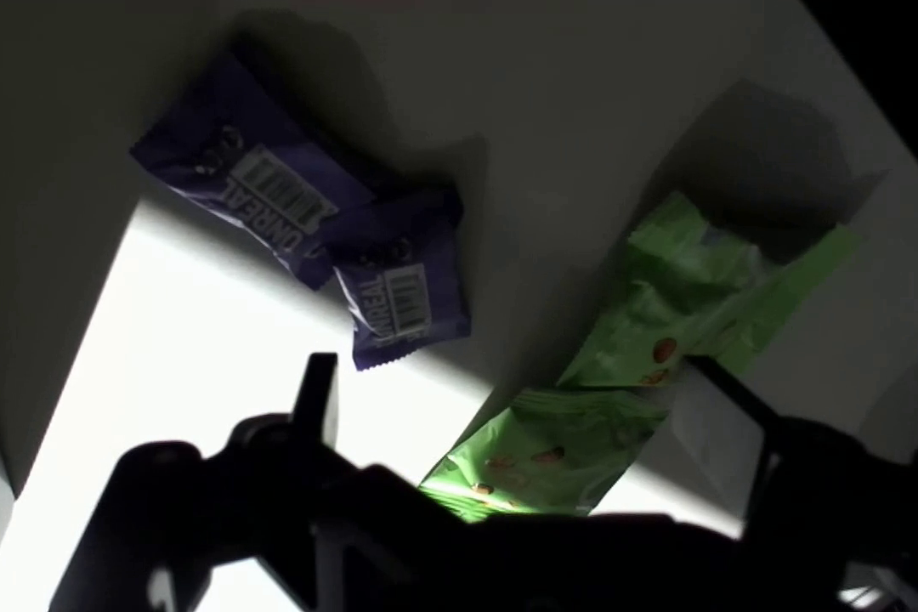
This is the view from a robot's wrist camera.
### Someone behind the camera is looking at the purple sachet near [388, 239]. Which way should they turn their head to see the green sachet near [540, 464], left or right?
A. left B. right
B.

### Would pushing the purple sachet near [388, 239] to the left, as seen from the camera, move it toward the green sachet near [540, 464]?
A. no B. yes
A.

